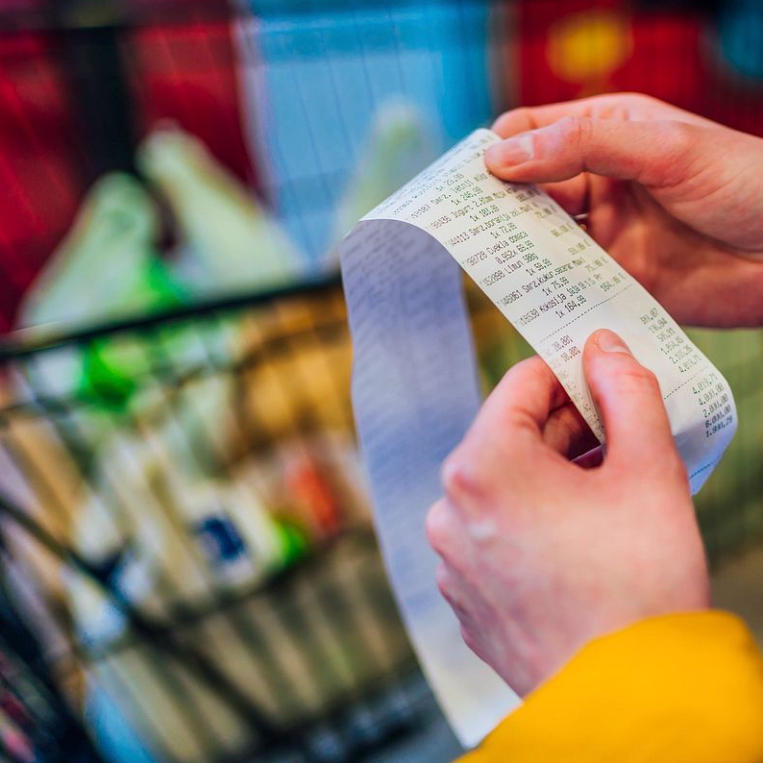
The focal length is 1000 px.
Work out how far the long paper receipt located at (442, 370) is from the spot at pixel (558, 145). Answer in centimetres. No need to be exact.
approx 11 cm
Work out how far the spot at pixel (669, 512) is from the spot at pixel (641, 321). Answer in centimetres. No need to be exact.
approx 9 cm
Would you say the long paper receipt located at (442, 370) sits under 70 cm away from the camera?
yes
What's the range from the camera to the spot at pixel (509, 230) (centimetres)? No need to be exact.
39 cm from the camera.
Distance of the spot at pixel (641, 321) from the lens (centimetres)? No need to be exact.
Roughly 39 cm.
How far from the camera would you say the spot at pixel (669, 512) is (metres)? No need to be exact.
Somewhere near 0.32 m.
